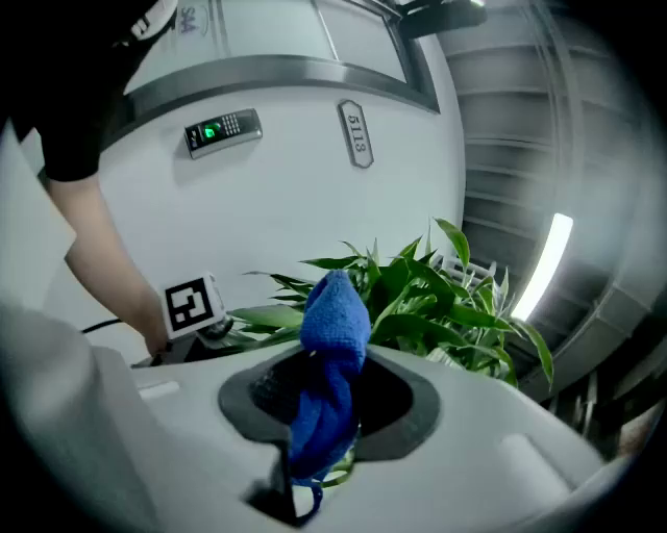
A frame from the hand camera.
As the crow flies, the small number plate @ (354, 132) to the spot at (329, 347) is 66cm.
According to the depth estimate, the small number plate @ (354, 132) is 47cm from the camera.
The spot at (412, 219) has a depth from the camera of 83cm.
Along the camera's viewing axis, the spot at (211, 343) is 14cm out.
